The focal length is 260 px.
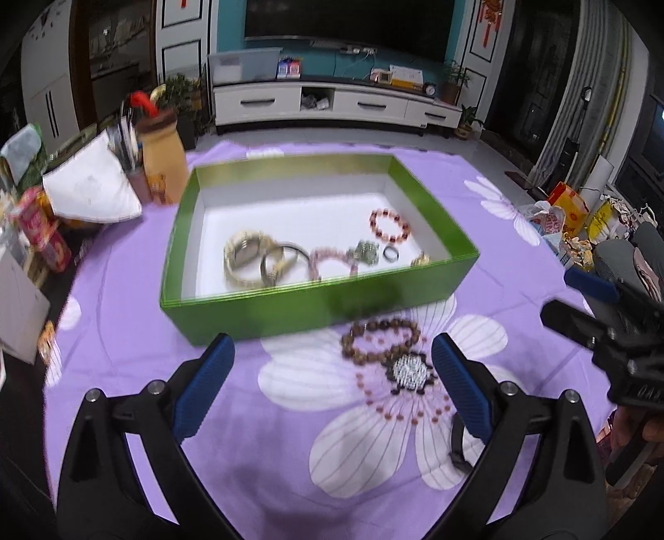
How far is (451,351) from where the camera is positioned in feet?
0.302

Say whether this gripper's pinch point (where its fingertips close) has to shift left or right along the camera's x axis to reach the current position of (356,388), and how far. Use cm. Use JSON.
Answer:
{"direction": "right", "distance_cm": 2.1}

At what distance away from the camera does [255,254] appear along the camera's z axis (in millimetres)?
268

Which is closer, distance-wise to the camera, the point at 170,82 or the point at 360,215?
the point at 360,215

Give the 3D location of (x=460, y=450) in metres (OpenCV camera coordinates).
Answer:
(0.103, 0.152, 0.145)

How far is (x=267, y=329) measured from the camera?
204 millimetres

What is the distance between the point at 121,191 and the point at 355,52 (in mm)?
2035

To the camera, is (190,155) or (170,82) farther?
(170,82)

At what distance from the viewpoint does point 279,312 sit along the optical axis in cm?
18.8

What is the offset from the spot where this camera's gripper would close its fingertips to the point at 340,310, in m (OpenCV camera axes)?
(0.007, 0.005, 0.082)

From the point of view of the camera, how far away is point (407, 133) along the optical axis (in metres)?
1.920

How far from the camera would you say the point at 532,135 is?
6.101ft

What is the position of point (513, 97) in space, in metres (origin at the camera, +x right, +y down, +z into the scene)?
(2.010, -1.838, 1.832)

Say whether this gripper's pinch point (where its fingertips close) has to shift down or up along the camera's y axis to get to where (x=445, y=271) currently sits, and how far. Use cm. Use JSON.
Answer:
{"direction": "up", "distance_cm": 2.7}

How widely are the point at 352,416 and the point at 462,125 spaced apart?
2.706 metres

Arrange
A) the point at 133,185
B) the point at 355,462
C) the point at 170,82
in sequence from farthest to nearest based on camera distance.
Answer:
the point at 170,82, the point at 133,185, the point at 355,462

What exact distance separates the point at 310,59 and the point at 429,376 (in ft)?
7.038

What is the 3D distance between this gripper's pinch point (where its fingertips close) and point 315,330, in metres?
0.102

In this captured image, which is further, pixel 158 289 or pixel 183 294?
pixel 158 289

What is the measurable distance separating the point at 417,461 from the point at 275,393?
0.133 meters

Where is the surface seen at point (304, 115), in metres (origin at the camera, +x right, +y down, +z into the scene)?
(-0.195, -1.052, 1.602)

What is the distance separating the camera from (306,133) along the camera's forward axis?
5.340 ft

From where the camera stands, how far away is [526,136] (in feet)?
6.359

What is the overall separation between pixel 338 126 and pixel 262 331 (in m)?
1.900

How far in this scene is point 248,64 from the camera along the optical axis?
122.5 cm

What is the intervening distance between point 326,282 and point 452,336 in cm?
15.6

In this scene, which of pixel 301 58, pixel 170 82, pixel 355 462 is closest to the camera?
pixel 355 462
